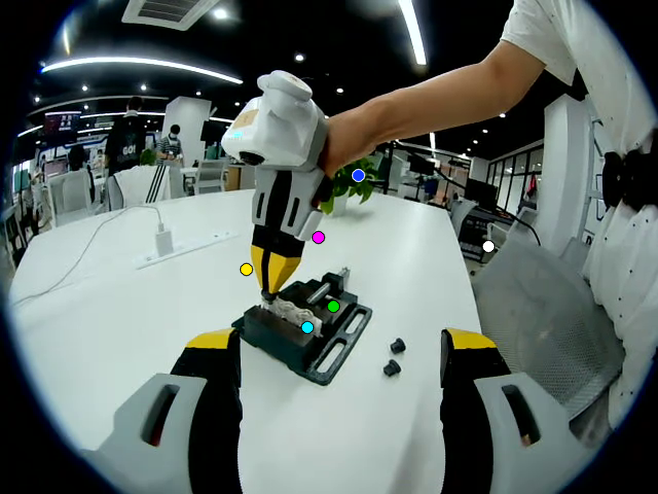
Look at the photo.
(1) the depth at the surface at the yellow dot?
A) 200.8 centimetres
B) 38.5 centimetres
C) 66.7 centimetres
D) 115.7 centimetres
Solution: B)
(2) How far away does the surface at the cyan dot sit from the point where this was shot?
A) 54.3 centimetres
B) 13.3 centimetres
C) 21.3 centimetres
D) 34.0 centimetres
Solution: C)
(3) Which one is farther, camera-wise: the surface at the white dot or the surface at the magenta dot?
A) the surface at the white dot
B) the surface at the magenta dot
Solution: A)
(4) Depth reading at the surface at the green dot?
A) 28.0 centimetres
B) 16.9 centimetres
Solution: A)
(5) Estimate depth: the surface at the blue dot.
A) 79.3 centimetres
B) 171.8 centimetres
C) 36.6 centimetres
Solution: A)
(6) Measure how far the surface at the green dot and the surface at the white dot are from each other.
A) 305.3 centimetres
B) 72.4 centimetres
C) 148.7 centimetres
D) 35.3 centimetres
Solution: A)
